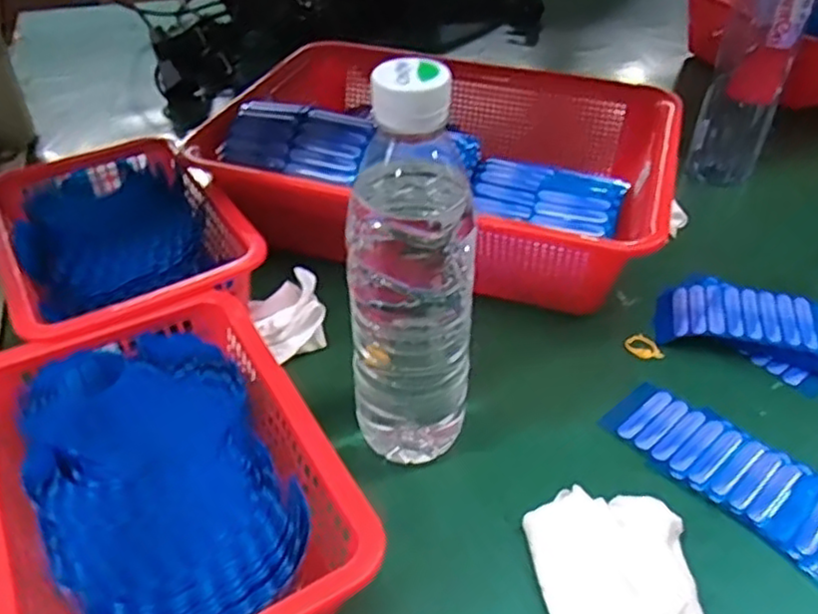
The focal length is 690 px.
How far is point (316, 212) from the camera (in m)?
0.52
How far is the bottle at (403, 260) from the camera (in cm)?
35.3
